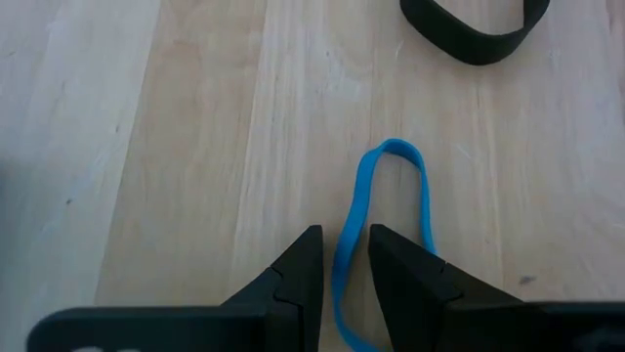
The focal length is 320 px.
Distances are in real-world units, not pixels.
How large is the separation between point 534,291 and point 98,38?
0.174 m

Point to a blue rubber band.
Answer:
(391, 161)

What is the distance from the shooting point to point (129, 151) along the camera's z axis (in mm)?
110

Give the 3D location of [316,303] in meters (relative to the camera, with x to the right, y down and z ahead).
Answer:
(0.000, 0.031, 0.079)

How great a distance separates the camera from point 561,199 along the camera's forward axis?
10.0 cm

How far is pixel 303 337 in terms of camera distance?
0.059 m

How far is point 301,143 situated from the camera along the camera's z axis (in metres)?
0.104

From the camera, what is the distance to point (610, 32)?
11.0cm

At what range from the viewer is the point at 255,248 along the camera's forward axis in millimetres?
100

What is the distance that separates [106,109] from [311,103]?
74 mm

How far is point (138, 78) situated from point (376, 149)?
0.293 ft

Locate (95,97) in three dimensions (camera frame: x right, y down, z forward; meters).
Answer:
(-0.080, -0.030, 0.114)

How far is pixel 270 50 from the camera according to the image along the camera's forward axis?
11.4 centimetres

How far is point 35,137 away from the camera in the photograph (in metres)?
0.112

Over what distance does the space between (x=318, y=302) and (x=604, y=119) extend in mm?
111
